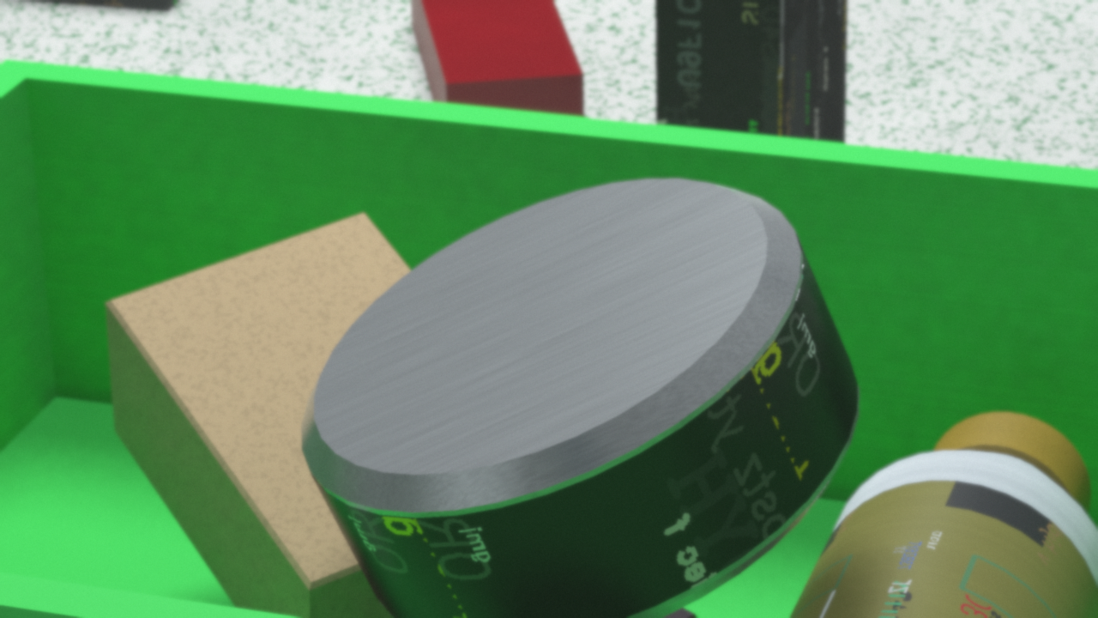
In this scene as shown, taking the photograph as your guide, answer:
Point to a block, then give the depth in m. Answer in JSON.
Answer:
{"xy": [498, 55], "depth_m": 0.831}

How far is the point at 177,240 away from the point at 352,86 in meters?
0.198

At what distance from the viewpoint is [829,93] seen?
30.85 inches

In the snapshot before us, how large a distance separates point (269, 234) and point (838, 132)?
185 millimetres

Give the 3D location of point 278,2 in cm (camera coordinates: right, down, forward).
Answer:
(-7.5, -8.5, 92.5)

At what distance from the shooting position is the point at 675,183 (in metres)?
0.542

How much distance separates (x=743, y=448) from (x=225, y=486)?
0.111m

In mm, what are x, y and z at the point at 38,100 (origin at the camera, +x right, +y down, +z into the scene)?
(-103, -42, 671)

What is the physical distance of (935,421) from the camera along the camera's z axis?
63.8cm

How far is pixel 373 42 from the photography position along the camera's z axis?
895 mm

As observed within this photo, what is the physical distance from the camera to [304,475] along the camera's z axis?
0.563 m

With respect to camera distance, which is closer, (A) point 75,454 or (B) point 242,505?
(B) point 242,505

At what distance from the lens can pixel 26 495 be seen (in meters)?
0.661

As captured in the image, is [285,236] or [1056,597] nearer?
[1056,597]

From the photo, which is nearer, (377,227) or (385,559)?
(385,559)

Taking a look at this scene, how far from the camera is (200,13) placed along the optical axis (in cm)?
91.9

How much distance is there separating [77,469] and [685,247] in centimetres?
19.3

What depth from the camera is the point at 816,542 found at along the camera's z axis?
637 mm
